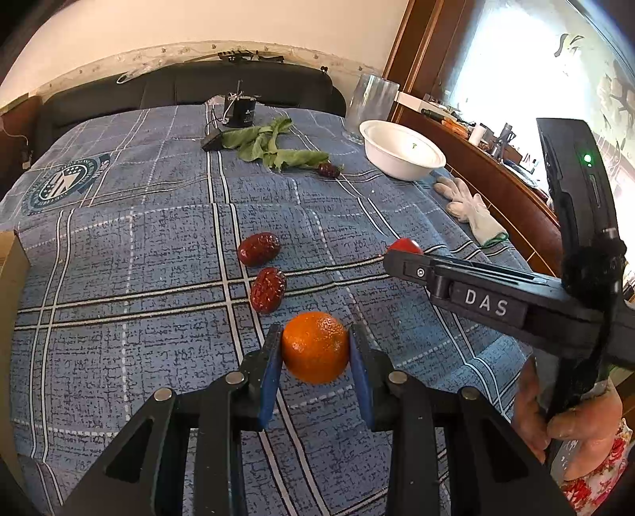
Prompt: How far is point <310, 288> from where the picture was taken in inches?
Response: 6.7 inches

Prompt: which of point <263, 181> and point <217, 382> does the camera see from farther away
Response: point <263, 181>

Prompt: Need the closer of point <162, 368> and point <209, 89> to the camera.
Response: point <162, 368>

Prompt: Is point <312, 258> at less than 20 inches from the camera? (yes/no)
Response: yes

Prompt: Tell me how far into the scene point <183, 406> sits, measured from the camera. I need it in inches.
Response: 2.5 inches

Prompt: Point <310, 288> from point <217, 382>, distance in inches?
Response: 4.1 inches

